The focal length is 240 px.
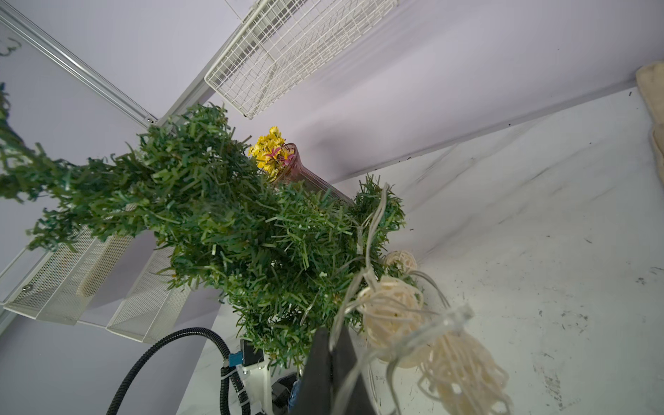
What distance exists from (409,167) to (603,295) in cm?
35.3

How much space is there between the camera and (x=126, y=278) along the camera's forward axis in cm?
59.1

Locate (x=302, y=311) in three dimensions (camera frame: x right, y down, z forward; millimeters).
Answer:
(-23, 75, 185)

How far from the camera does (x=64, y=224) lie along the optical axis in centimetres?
13.2

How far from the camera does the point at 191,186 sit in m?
0.142

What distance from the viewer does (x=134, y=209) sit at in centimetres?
12.9

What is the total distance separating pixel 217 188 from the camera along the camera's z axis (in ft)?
0.492

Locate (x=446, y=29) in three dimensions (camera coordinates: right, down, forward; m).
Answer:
(0.185, -0.267, 0.381)

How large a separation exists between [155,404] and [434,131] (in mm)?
924

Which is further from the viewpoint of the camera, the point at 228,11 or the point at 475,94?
the point at 475,94

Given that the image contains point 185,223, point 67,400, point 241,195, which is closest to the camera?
point 185,223

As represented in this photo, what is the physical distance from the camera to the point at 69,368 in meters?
0.502

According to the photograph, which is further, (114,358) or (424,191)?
(114,358)

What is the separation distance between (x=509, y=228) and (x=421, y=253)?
5.29 inches

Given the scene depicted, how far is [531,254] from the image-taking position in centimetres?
33.0

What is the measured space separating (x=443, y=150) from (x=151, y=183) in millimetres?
521

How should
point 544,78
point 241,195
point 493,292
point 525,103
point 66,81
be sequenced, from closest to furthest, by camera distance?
point 241,195 < point 493,292 < point 544,78 < point 525,103 < point 66,81

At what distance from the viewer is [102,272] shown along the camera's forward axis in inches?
18.87

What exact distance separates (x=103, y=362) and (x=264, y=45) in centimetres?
73.9

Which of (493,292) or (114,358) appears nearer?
(493,292)

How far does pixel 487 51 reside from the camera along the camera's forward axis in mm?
393

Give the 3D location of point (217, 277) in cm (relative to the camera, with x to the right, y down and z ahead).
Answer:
(-7.7, 4.4, 16.0)

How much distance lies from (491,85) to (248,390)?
0.598 m
